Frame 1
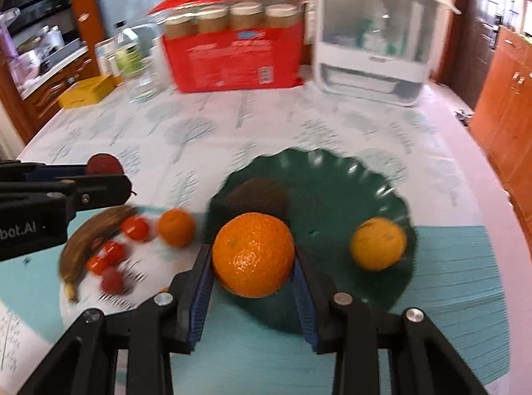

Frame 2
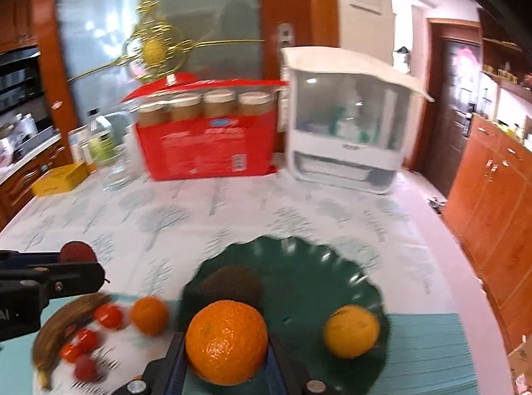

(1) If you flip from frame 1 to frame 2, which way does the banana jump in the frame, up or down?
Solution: down
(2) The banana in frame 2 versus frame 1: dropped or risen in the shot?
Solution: dropped
